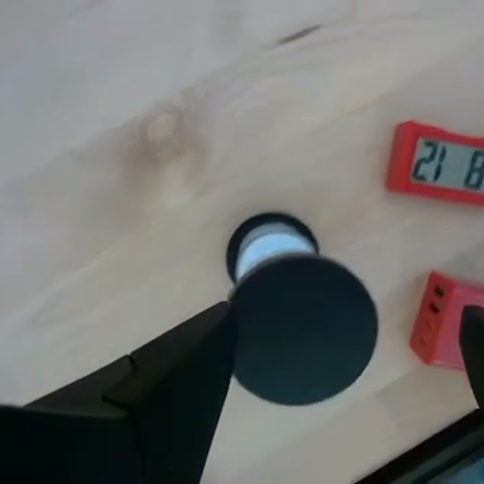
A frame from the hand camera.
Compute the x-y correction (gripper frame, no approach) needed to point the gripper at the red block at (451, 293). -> Aligning the claw with the red block at (451, 293) in the tool frame takes 2.4 inches to the right and 1.6 inches down.
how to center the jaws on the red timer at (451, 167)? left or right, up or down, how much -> Pointing the fingers straight at the red timer at (451, 167) calls for a shift of 2.4 inches to the right and 0.7 inches up.
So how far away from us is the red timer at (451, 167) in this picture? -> From the look of it, the red timer at (451, 167) is 8.4 inches from the camera.
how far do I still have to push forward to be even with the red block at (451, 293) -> To be level with the red block at (451, 293), the gripper must still advance 3.9 inches.
